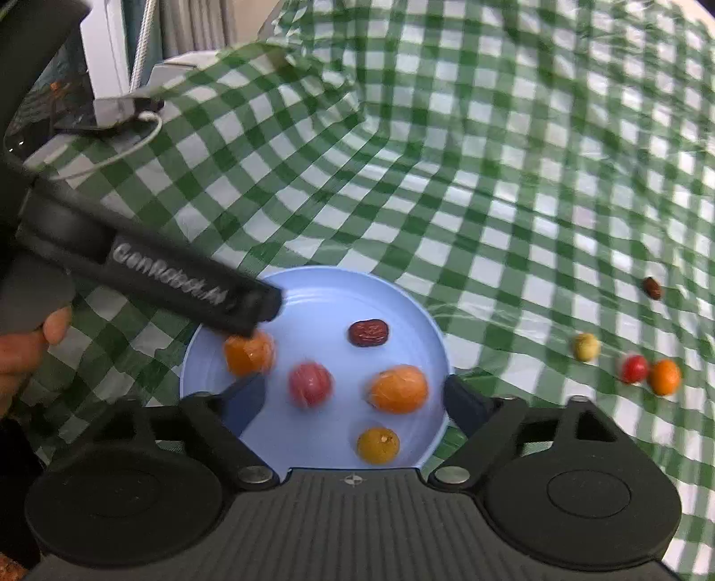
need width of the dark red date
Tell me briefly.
The dark red date: about 21 mm.
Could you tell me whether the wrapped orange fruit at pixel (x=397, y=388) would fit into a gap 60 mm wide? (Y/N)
Y
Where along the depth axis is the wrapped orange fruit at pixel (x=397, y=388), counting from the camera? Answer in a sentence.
The wrapped orange fruit at pixel (x=397, y=388) sits about 218 mm away.
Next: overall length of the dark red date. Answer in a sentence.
My estimate is 33 mm.
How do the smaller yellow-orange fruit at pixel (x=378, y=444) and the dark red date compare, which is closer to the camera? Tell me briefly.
Going with the smaller yellow-orange fruit.
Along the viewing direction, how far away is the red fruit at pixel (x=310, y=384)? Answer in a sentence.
The camera is 221 mm from the red fruit at pixel (x=310, y=384).
